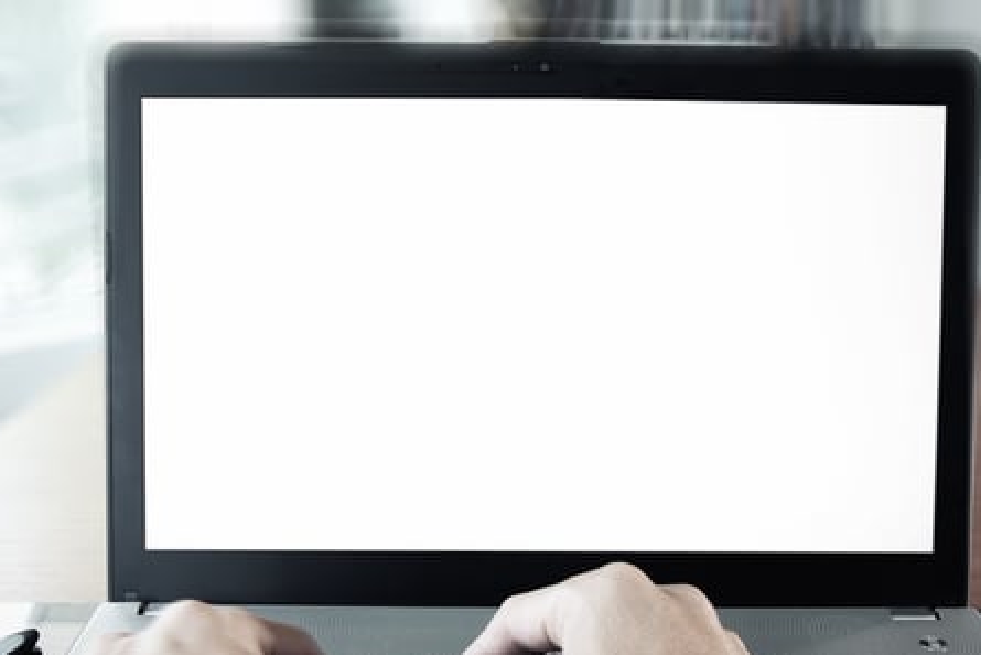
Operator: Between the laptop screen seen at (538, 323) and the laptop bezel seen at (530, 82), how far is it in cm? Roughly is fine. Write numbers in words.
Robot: Ten centimetres.
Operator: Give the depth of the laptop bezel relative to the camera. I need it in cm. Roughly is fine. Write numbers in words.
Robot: Seventy-three centimetres.
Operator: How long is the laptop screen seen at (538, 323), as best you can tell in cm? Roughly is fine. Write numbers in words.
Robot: Thirty-four centimetres.
